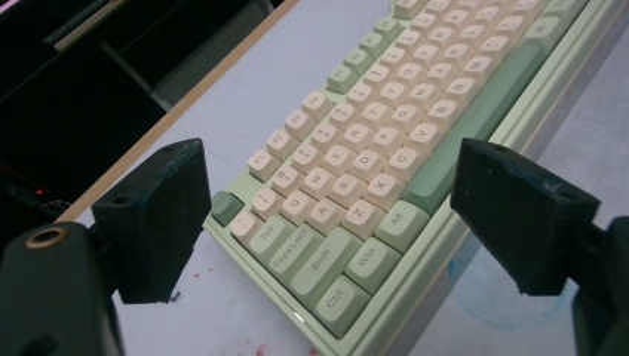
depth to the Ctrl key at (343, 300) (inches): 5.5
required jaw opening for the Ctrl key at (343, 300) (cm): 1.7
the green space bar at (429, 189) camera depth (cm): 15.3
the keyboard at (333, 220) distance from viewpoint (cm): 16.9
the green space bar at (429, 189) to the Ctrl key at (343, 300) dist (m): 0.066
